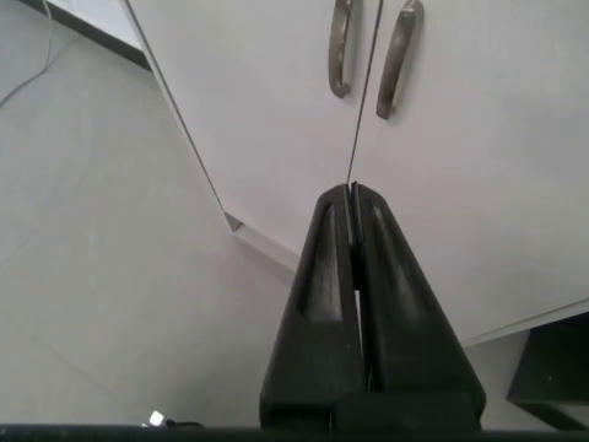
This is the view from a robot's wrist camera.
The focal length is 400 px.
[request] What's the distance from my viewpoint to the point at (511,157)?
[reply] About 12.3 inches.
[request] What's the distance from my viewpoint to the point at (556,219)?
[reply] About 13.5 inches.
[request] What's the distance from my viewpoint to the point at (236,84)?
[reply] About 17.8 inches.
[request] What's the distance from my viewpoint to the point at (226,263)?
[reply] About 41.5 inches.
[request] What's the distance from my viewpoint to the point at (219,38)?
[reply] About 15.8 inches.
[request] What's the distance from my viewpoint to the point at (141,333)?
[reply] About 39.5 inches.
